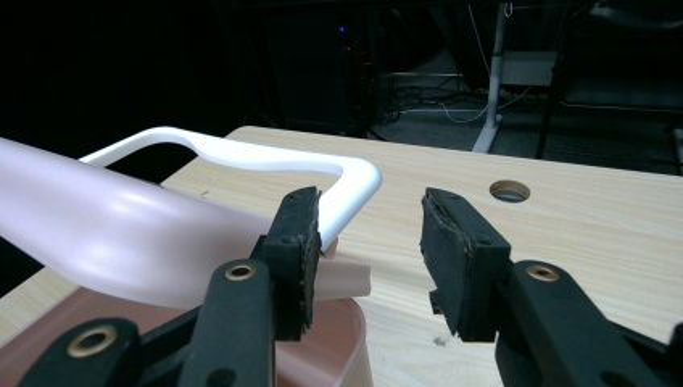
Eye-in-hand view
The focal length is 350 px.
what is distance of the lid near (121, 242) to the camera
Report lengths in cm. Roughly 9.7 cm
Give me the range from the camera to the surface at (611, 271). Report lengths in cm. Roughly 34.1 cm
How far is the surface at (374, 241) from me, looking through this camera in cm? Roughly 42.5 cm
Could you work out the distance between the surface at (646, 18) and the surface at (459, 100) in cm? Roughly 114.8 cm
